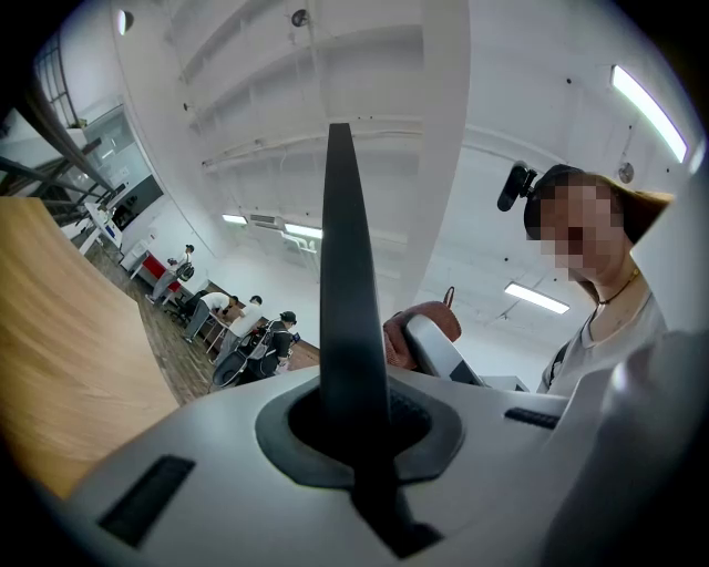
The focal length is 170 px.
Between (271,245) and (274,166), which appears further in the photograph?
(271,245)

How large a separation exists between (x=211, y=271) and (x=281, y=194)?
4.023 m

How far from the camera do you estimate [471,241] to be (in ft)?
7.840

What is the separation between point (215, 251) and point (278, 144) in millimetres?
4545

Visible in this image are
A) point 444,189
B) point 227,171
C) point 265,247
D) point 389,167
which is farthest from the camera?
point 265,247

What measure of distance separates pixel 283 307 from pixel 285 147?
349.0 centimetres

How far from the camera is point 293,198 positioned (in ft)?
11.042

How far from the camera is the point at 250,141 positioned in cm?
253.0

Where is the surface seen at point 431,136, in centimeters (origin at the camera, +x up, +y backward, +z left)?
(80.2, -70.1, -42.8)

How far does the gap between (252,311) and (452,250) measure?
4182 millimetres

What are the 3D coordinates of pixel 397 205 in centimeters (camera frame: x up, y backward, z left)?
(125.8, -255.4, -71.2)

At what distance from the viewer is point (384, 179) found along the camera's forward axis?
7.555 ft

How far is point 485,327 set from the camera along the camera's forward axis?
3194 mm

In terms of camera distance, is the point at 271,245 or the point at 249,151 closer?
the point at 249,151

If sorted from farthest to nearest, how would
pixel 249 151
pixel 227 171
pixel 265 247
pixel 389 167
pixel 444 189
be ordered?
pixel 265 247, pixel 227 171, pixel 249 151, pixel 389 167, pixel 444 189

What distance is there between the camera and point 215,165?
133.63 inches

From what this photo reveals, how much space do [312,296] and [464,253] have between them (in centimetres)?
344.7

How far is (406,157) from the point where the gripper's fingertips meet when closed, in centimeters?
260.8

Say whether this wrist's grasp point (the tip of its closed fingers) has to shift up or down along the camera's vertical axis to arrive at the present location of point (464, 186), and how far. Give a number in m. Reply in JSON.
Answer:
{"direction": "up", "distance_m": 1.358}

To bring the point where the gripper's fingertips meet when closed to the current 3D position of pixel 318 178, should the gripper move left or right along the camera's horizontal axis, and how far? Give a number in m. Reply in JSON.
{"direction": "left", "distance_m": 0.642}

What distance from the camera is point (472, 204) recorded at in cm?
197.6

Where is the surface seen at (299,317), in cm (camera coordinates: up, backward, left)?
(-83.2, -383.9, 127.5)

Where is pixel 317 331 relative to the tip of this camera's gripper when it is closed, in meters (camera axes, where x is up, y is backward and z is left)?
(-1.048, -3.500, 0.809)

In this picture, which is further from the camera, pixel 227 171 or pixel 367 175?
pixel 227 171

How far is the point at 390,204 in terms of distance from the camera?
2592mm

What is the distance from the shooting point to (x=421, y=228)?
1194mm

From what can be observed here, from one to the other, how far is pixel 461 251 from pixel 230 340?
15.659 feet
